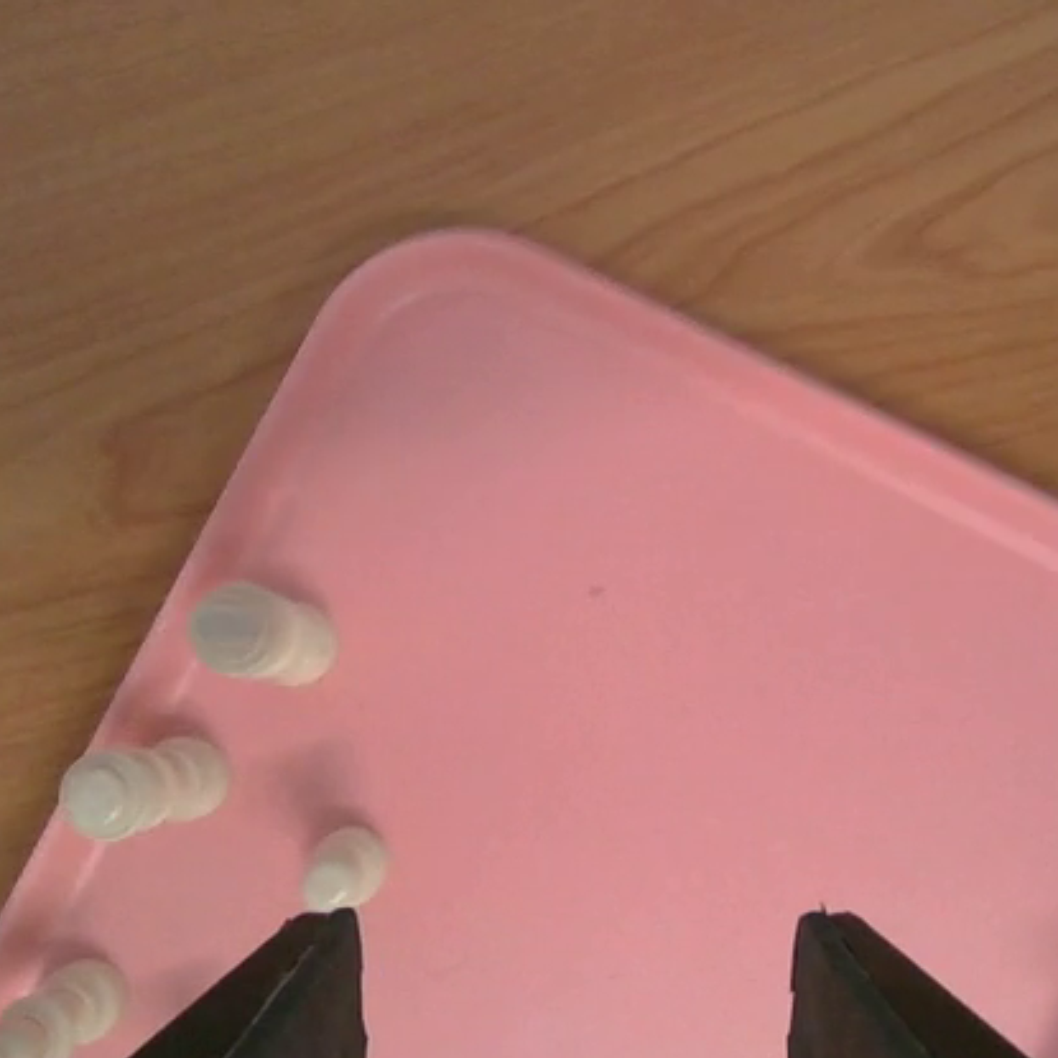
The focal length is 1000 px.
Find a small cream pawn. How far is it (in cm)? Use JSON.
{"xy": [347, 860], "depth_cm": 20.7}
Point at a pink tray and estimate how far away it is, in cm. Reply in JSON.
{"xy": [712, 661], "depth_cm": 21.6}
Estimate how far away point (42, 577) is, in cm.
21.6
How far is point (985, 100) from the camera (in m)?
0.229
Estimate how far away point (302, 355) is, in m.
0.212
